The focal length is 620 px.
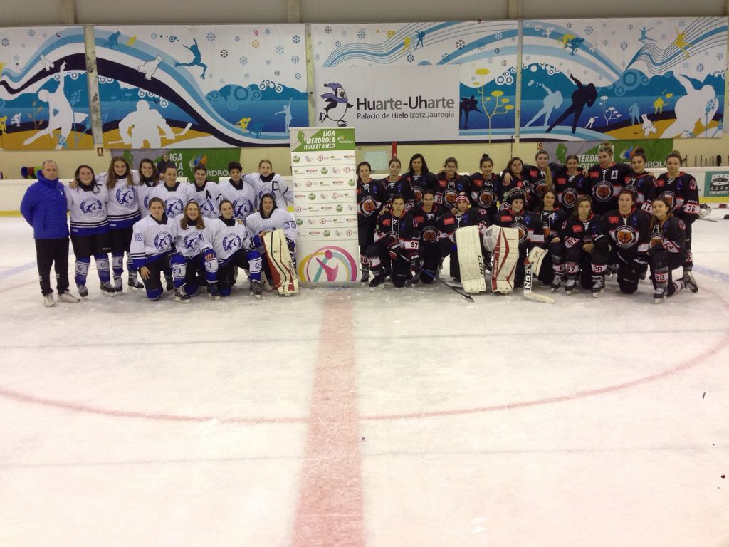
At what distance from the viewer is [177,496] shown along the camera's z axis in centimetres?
239

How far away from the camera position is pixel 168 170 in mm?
5758

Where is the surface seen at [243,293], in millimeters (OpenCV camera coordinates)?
(-1175, 189, 6043)

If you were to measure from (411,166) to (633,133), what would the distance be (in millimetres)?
9078

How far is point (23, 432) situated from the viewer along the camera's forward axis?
9.82ft

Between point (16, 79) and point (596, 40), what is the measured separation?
40.1ft

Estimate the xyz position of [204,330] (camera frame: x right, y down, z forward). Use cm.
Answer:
(-121, 43, 472)

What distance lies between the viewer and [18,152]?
13250mm

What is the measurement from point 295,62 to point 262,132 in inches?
63.6

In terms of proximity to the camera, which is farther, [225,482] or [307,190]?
[307,190]

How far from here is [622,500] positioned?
2.31 metres

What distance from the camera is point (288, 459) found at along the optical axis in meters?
2.67

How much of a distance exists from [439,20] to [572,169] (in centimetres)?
861

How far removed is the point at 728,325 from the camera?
4543mm

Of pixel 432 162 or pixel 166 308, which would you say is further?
pixel 432 162

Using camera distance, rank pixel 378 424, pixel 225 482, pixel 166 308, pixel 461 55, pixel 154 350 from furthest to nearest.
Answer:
pixel 461 55 → pixel 166 308 → pixel 154 350 → pixel 378 424 → pixel 225 482

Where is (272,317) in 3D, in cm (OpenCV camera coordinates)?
(-75, 36, 511)

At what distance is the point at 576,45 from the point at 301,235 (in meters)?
9.81

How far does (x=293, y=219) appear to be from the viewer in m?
6.09

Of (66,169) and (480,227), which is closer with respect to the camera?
(480,227)

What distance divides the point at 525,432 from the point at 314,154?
150 inches

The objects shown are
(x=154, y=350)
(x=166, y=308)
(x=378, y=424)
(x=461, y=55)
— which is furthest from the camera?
(x=461, y=55)

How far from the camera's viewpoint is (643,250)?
5.30m
